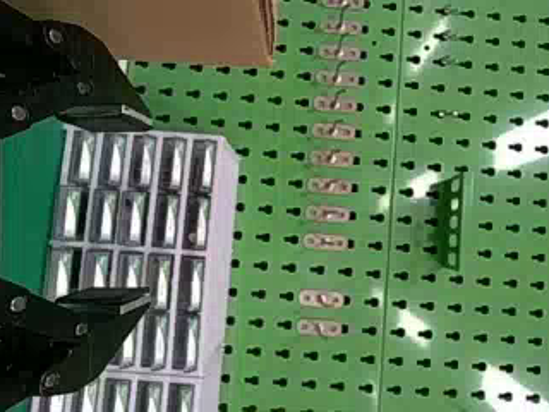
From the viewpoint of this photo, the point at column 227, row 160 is 645 mm away.
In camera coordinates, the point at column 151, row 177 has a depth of 587 mm.
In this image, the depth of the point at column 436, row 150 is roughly 723 mm.
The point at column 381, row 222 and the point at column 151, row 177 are 436 mm apart.
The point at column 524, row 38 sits 727 mm from the camera.
